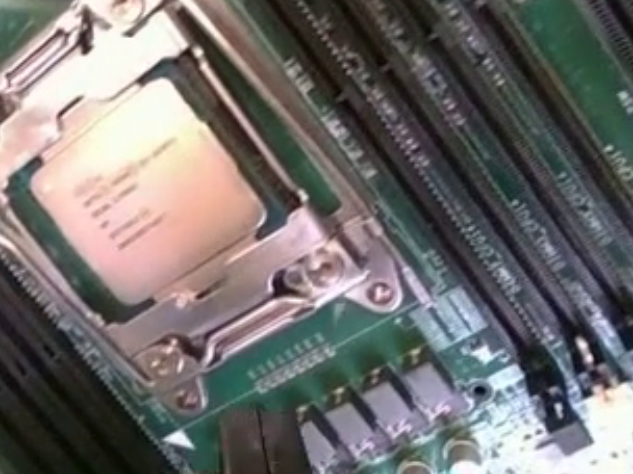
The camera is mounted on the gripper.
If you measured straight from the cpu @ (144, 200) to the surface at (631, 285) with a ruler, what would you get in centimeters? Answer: Roughly 10.2 centimetres.
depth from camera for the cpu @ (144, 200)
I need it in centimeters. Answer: Roughly 17.5 centimetres.
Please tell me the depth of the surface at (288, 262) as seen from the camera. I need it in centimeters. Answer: Roughly 17.9 centimetres.
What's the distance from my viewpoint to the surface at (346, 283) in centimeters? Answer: Roughly 18.1 centimetres.
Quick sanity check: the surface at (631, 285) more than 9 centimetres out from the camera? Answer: Yes.
